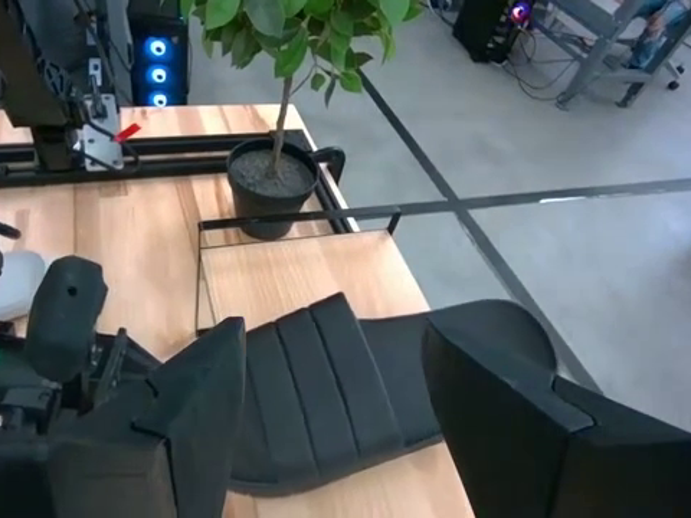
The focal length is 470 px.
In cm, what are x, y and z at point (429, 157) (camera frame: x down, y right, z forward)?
(-52.5, 42.8, 246.4)

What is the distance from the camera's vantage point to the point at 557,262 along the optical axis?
2.149 m

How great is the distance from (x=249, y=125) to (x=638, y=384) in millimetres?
1723

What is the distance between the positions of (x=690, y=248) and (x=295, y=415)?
2.797m

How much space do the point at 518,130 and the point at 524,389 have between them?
10.148 ft

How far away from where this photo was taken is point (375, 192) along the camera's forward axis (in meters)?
2.172

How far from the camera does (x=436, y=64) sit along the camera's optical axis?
3.276m

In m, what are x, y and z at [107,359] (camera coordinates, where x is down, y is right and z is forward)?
(0.063, -0.149, 0.279)

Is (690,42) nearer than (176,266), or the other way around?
(176,266)

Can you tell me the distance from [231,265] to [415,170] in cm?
204.1

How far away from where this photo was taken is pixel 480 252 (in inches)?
81.29

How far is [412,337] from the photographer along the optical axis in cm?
36.9

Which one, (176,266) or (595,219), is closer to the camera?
(176,266)

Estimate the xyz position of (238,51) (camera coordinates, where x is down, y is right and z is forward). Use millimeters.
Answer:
(-174, -90, 383)

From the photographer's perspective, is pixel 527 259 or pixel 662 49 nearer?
pixel 527 259

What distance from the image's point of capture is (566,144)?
2.912 m

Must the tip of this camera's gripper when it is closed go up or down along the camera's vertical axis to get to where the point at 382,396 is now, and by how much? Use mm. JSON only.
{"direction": "down", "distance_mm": 69}

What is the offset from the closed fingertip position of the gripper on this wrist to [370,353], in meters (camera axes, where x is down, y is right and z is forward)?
(0.046, 0.016, 0.211)

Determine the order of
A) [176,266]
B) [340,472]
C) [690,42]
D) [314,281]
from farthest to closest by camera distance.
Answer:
[690,42] > [176,266] > [314,281] > [340,472]

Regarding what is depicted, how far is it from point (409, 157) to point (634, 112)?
2015mm

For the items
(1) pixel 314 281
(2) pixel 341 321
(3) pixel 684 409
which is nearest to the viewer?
(2) pixel 341 321

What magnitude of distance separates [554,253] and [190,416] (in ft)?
7.619

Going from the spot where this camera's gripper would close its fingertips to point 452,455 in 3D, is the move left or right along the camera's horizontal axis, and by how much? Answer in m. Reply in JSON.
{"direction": "right", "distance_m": 0.021}

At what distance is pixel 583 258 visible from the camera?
2.218 meters

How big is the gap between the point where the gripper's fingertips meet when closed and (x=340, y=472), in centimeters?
21.4

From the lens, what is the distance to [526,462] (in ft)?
0.233

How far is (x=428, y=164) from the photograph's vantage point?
2.424 m
